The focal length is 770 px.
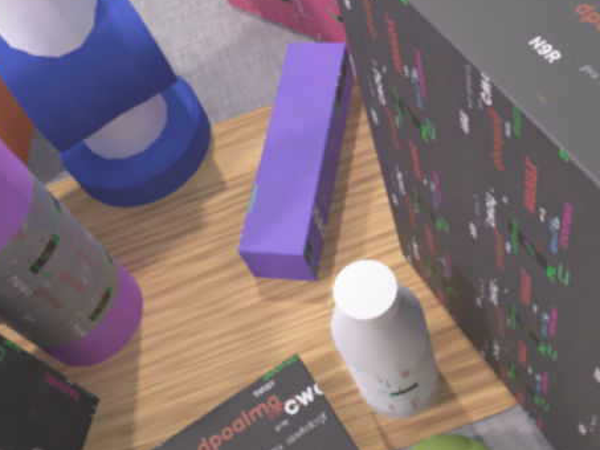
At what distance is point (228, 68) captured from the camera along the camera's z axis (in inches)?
25.34

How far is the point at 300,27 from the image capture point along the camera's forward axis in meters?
0.64

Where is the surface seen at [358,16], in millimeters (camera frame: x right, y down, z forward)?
(23, -83, 306)

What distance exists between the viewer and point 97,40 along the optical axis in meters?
0.49

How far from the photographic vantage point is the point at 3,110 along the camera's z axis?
61.4cm

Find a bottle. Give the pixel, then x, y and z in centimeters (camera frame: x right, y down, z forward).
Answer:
(384, 340), at (4.1, 5.6, 37.6)

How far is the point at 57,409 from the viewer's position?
47.6cm

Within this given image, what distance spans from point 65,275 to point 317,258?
0.533 feet

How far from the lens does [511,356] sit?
0.40 m

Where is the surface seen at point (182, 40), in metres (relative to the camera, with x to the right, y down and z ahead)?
(-0.102, -0.161, 0.672)

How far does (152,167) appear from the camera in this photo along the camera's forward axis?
562 mm

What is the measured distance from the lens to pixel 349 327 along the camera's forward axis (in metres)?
0.38
